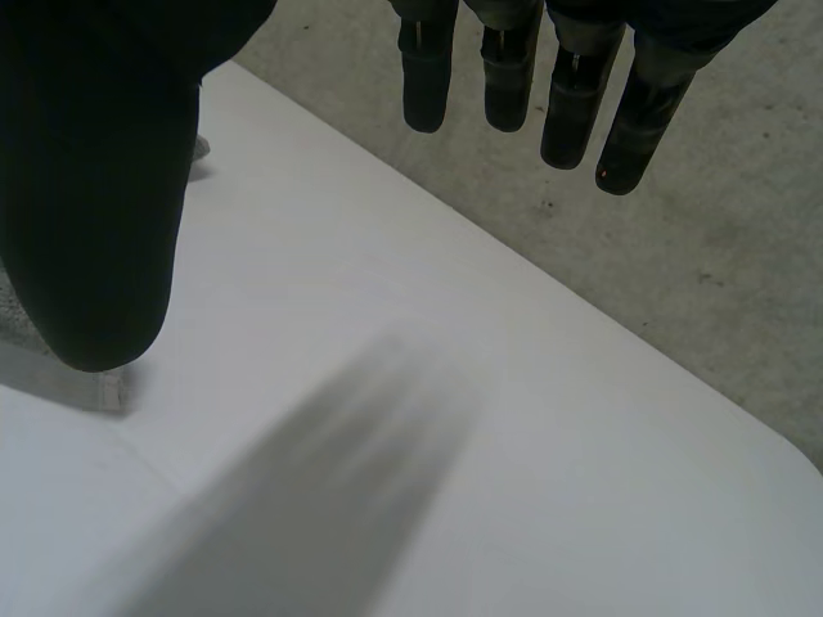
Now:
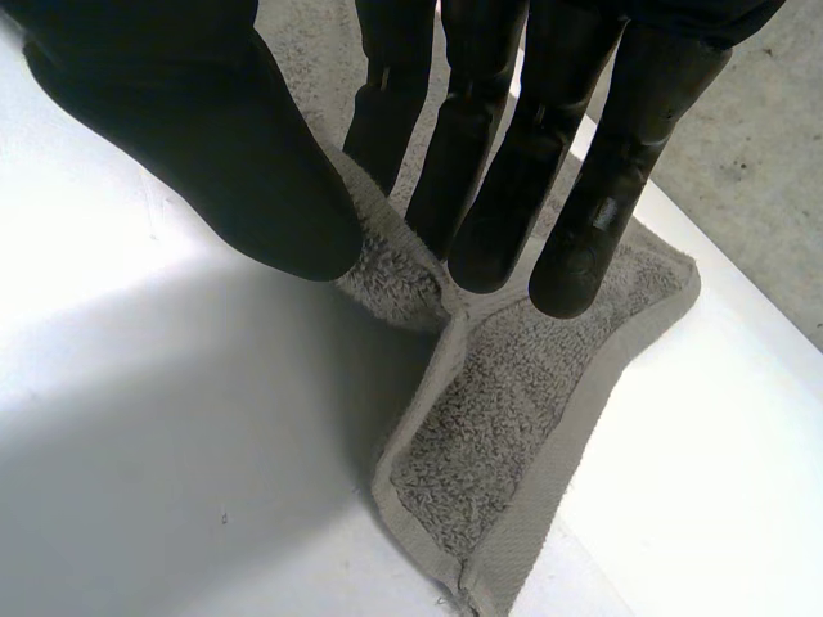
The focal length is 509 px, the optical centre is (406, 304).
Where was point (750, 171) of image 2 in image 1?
[556, 208]
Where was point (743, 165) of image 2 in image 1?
[550, 203]
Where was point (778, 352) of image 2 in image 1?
[608, 371]
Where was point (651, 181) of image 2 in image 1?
[481, 230]
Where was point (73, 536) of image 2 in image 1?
out of view
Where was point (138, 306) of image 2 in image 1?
out of view
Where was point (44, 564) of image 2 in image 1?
out of view
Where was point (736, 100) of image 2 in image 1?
[528, 151]
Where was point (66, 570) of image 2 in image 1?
out of view
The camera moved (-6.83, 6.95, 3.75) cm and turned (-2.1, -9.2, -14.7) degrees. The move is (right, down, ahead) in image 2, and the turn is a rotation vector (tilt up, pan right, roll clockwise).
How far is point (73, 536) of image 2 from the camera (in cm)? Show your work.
Match in image 1: out of view, so can't triangulate
Depth ≈ 10.3 cm
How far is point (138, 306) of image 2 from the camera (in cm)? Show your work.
Match in image 1: out of view, so can't triangulate
Depth ≈ 14.0 cm
